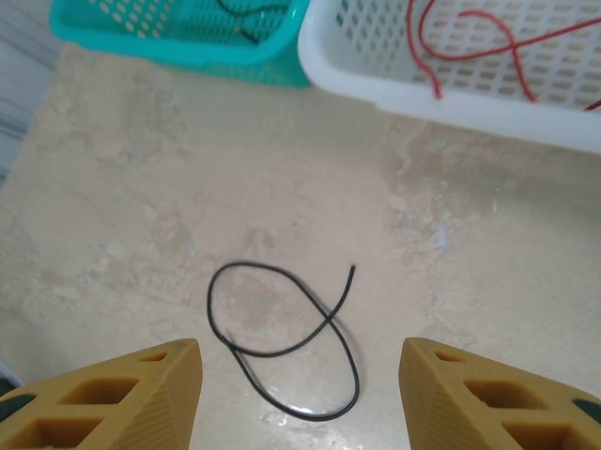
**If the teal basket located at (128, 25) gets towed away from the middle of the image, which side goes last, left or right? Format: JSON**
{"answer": "right"}

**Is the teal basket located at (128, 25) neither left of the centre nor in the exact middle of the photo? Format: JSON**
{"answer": "no"}

